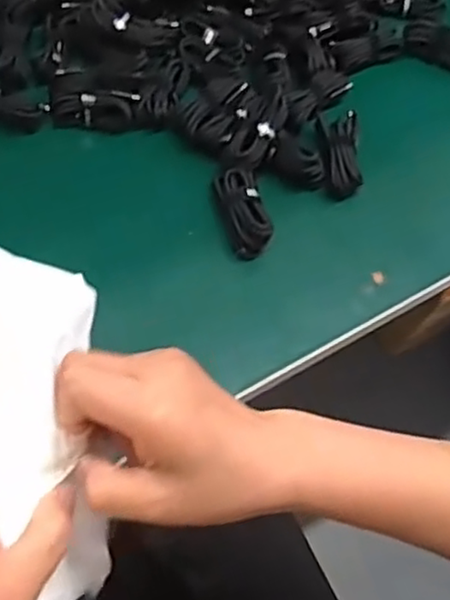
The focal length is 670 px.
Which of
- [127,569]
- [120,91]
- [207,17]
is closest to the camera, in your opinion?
[127,569]

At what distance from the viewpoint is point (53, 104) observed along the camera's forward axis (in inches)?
22.49

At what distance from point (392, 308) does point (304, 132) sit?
7.30 inches

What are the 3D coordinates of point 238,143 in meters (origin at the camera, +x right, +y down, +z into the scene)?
(0.010, -0.133, 0.559)

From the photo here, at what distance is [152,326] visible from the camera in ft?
1.83

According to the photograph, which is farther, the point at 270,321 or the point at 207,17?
the point at 207,17

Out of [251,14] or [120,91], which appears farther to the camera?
[251,14]

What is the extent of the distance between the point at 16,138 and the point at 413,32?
1.373ft

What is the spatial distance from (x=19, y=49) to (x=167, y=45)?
143 mm

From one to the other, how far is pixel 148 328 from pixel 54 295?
0.23m

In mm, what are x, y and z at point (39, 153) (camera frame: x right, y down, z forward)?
(-168, -134, 586)

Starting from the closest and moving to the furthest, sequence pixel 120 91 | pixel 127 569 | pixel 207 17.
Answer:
pixel 127 569 → pixel 120 91 → pixel 207 17

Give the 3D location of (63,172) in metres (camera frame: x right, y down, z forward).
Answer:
(-0.146, -0.116, 0.585)

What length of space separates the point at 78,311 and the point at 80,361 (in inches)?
1.47

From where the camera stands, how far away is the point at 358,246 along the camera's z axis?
0.57m

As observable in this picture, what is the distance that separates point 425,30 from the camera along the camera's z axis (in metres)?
0.69

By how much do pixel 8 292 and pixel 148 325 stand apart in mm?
250

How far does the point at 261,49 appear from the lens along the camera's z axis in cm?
64.1

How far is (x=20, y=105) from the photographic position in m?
0.57

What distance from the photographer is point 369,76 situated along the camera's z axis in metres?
0.65

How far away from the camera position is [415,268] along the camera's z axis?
55.8cm

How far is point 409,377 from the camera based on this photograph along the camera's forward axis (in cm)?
136.1
